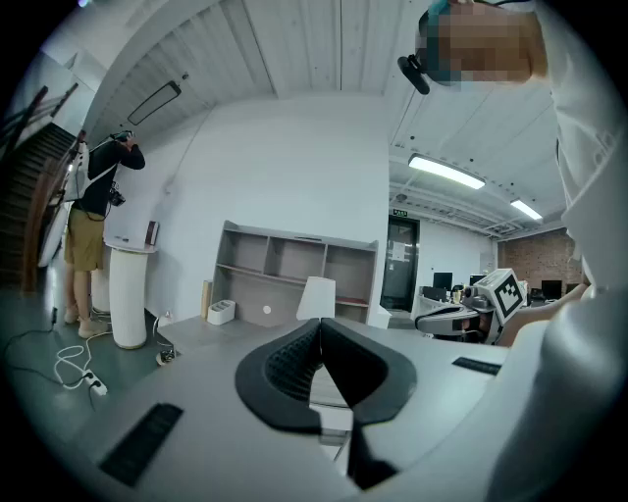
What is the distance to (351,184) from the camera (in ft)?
3.123

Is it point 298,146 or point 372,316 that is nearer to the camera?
point 372,316

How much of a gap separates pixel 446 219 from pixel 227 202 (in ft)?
17.647

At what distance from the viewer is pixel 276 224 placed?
941mm

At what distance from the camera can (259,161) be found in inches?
40.16

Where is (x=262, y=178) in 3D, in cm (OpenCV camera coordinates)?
(-39.7, -51.8, 99.5)

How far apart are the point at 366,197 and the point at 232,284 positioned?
3.522ft

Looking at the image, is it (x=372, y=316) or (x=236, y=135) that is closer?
(x=372, y=316)

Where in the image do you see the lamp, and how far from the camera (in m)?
(316, 297), 0.575 m

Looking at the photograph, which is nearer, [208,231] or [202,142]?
[208,231]

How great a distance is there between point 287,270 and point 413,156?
1.926m

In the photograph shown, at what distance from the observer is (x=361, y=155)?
3.227 ft

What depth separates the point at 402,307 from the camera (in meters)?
3.587

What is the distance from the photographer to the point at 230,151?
41.78 inches

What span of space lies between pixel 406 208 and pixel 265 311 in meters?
4.296

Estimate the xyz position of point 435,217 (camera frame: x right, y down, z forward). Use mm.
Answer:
(3506, -944, 3643)

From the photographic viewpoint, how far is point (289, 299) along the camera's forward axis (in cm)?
86.3

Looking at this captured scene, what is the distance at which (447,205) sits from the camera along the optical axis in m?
2.800
